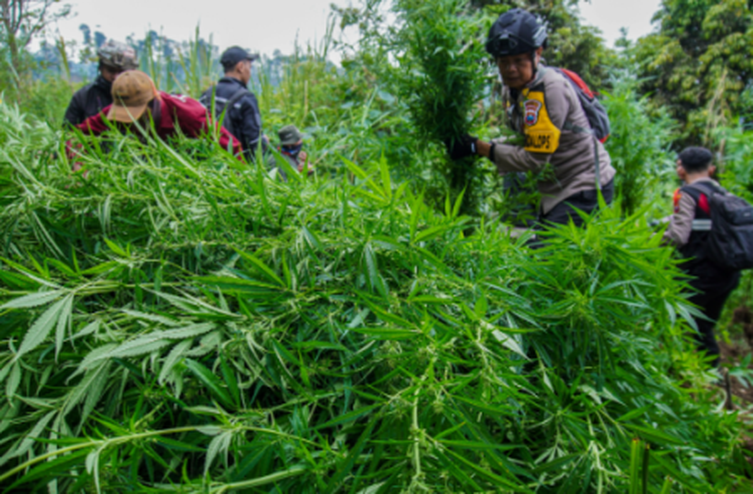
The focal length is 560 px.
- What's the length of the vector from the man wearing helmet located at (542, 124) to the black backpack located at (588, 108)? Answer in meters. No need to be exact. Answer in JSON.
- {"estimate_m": 0.4}
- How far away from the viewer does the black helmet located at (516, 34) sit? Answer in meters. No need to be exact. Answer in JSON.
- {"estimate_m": 2.3}
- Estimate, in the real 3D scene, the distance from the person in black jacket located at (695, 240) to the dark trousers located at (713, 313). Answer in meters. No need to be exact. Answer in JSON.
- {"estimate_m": 0.5}
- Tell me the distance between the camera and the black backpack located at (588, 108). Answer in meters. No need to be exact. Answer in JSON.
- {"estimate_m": 2.6}
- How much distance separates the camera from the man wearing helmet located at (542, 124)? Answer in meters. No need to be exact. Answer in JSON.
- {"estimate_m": 2.4}
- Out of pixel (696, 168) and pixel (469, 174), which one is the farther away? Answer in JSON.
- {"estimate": "pixel (696, 168)"}
